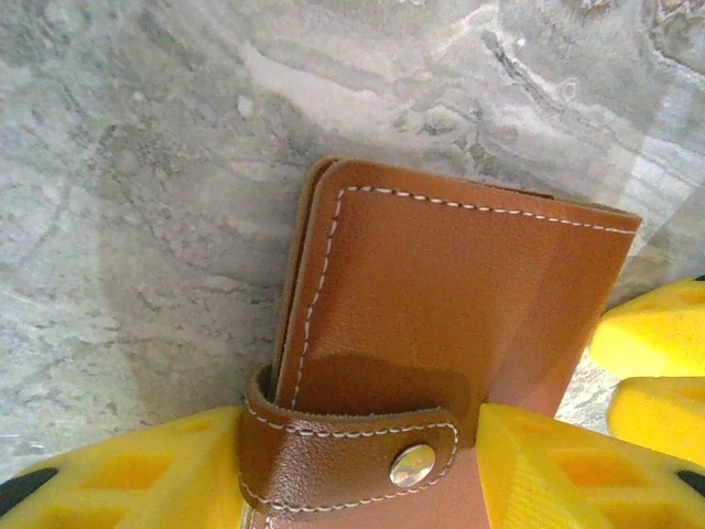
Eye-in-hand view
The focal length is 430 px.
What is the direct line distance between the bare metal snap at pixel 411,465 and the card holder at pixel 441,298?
32 mm
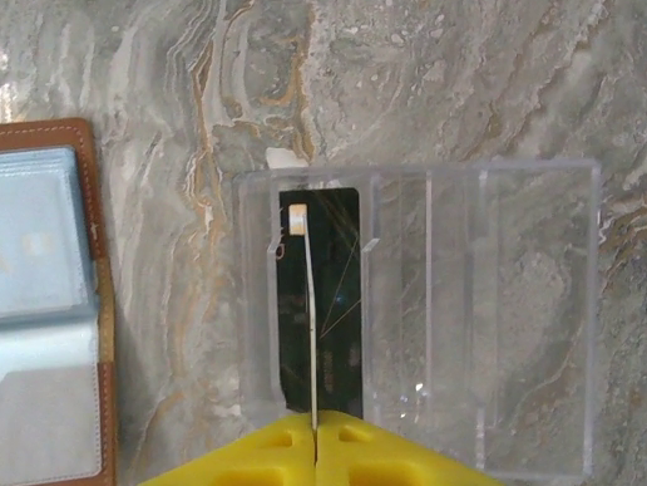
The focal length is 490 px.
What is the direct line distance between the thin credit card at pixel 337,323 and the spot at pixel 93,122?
130 mm
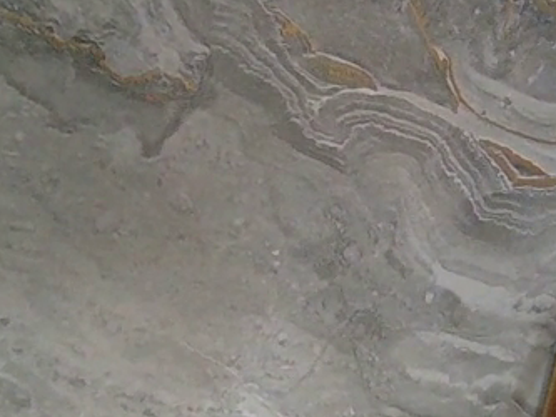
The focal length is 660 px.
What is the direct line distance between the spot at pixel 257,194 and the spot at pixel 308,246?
16 mm
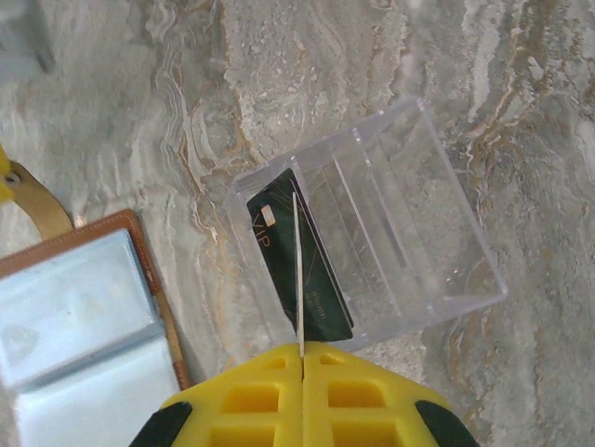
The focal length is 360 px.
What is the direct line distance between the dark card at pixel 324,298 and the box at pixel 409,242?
77 mm
